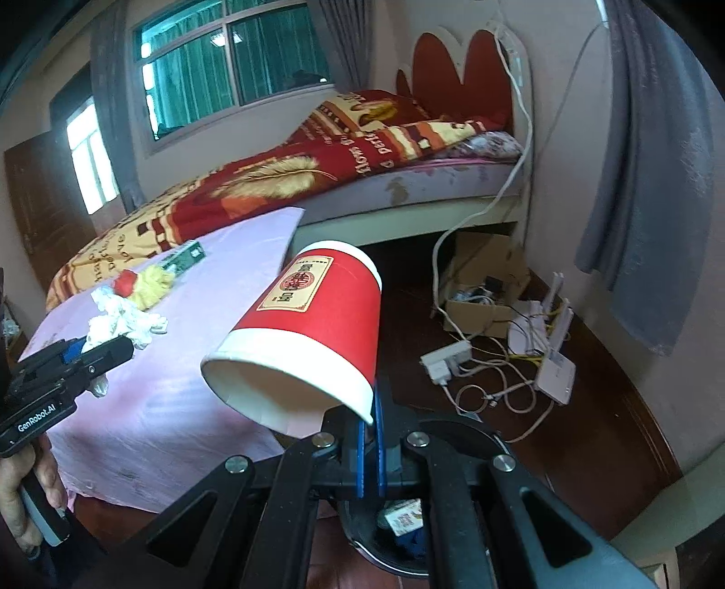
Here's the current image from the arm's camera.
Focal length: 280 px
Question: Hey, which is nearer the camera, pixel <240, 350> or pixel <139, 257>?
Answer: Pixel <240, 350>

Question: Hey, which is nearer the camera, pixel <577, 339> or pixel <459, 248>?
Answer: Pixel <577, 339>

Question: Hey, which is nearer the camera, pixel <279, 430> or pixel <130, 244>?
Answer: Pixel <279, 430>

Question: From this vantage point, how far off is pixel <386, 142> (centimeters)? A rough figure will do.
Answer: 63 cm

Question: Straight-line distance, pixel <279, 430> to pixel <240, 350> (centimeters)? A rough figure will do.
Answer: 7 cm

